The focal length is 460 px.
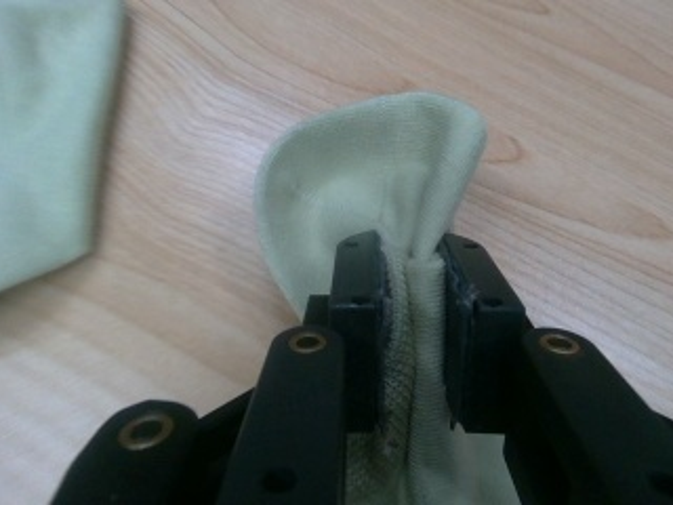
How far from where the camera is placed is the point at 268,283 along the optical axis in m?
0.12

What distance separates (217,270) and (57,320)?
43 mm

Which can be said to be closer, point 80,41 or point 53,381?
point 53,381

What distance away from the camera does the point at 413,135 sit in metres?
0.11

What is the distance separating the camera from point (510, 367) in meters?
0.07

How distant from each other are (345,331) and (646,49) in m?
0.17

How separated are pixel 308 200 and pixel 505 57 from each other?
97mm

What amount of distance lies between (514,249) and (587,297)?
0.081ft

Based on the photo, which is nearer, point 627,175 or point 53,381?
point 53,381

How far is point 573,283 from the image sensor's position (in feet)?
0.42

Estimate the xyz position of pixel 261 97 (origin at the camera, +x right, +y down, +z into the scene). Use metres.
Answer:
(-0.024, -0.050, 0.149)

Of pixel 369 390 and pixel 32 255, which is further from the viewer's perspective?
pixel 32 255

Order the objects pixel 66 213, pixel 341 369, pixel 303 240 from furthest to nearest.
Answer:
pixel 66 213 > pixel 303 240 > pixel 341 369

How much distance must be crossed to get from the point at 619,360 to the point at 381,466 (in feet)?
0.25

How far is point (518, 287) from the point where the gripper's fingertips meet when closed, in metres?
0.04

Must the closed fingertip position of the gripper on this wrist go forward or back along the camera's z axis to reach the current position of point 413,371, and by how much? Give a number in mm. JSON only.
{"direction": "back", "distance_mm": 20}

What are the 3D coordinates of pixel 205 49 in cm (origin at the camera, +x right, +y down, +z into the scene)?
(-4.4, -6.8, 15.5)

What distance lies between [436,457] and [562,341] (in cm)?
3.5

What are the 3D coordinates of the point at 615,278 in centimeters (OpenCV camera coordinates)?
(8.2, 0.8, 12.9)

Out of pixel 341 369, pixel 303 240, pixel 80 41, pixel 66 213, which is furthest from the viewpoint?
pixel 80 41

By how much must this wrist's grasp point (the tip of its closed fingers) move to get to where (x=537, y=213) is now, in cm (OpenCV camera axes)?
(4.6, -2.0, 2.4)

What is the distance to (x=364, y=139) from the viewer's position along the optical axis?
11.3 centimetres

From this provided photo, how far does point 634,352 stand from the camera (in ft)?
0.40

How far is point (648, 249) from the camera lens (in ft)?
0.43

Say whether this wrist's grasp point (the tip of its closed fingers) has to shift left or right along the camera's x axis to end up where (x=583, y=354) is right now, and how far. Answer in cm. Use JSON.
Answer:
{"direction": "right", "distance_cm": 2.2}

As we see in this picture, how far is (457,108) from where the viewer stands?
0.11 metres

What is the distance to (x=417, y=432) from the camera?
8.9cm
